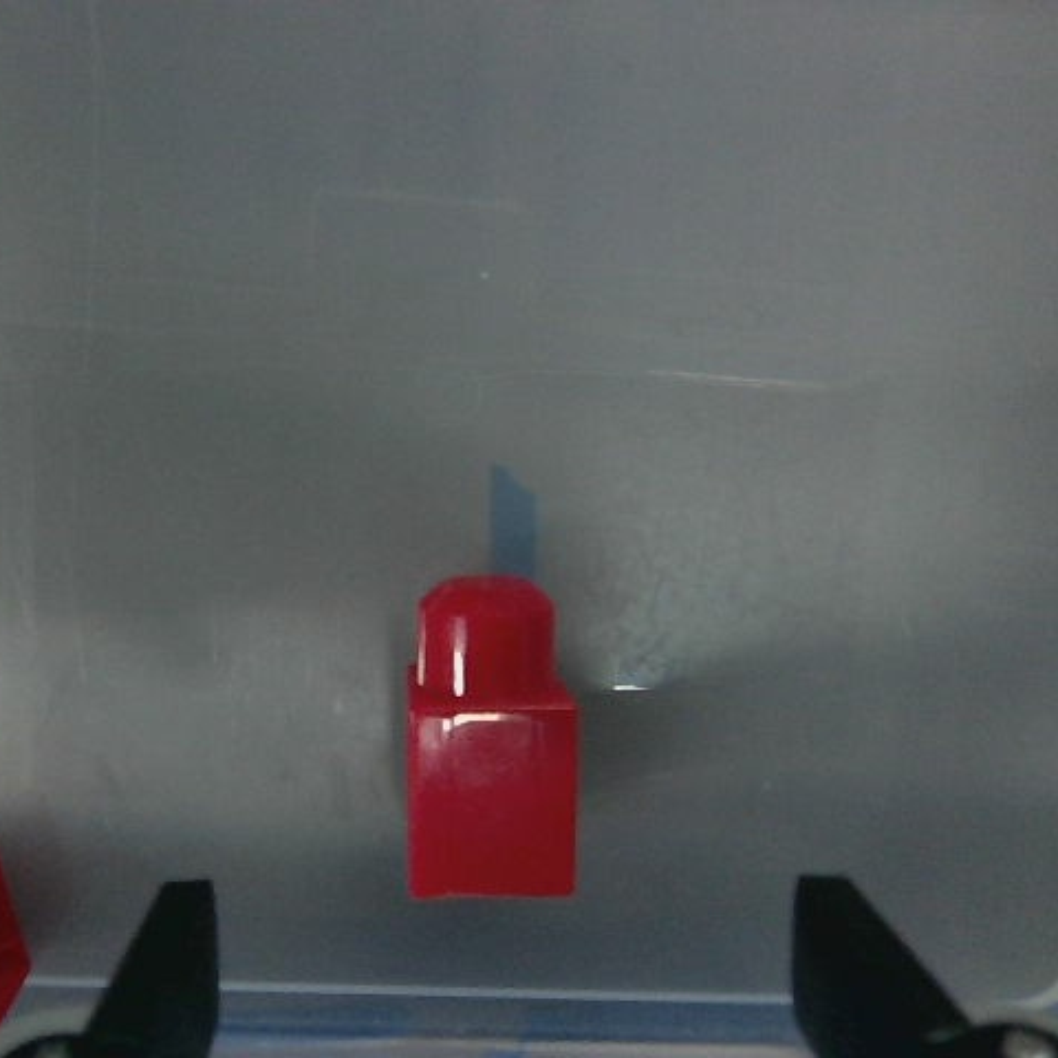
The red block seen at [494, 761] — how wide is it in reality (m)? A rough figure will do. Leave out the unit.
0.03

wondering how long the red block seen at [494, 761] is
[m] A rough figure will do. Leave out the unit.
0.06

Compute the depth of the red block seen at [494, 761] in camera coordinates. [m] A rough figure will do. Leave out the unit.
0.19

